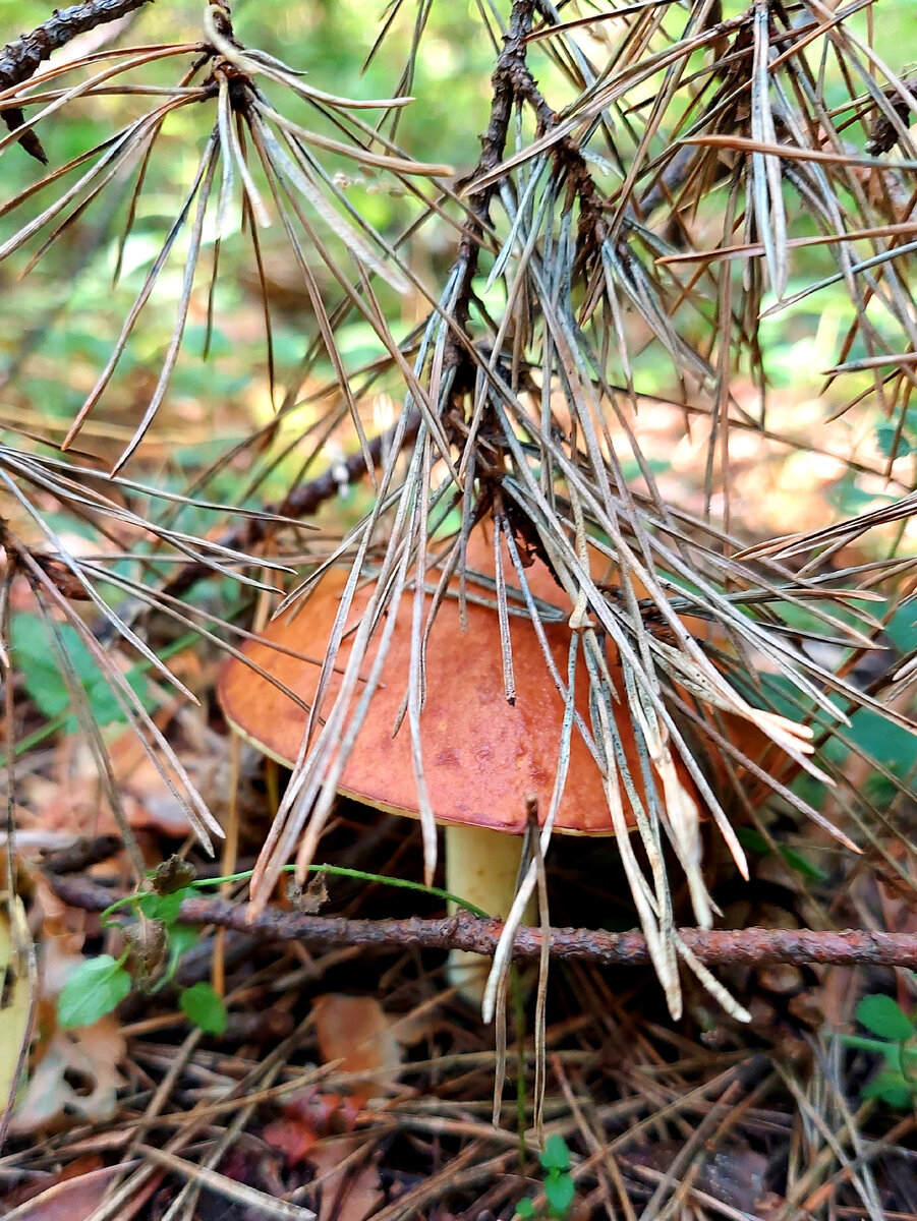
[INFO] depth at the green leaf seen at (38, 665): 21 cm
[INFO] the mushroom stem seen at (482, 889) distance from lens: 21 cm
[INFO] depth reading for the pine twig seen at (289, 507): 24 cm
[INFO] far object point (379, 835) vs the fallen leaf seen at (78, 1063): Point (379, 835)
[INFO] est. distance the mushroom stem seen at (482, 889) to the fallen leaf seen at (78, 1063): 8 cm
